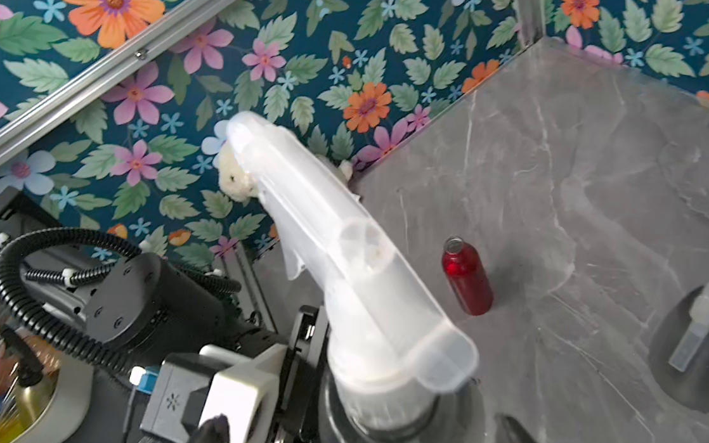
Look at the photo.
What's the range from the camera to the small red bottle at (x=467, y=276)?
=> 526 mm
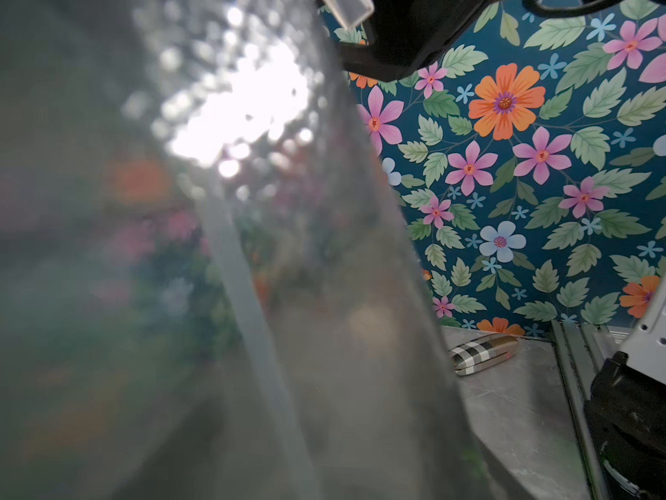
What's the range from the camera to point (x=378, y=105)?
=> 594 mm
